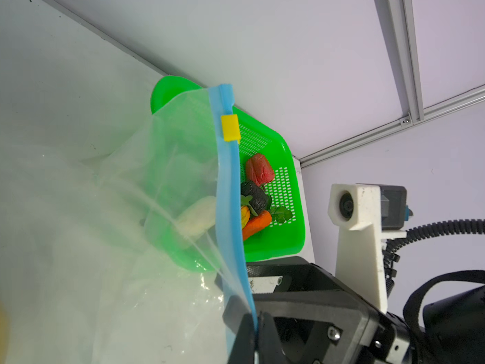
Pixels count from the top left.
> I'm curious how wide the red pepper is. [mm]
about 63mm
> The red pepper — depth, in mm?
about 544mm
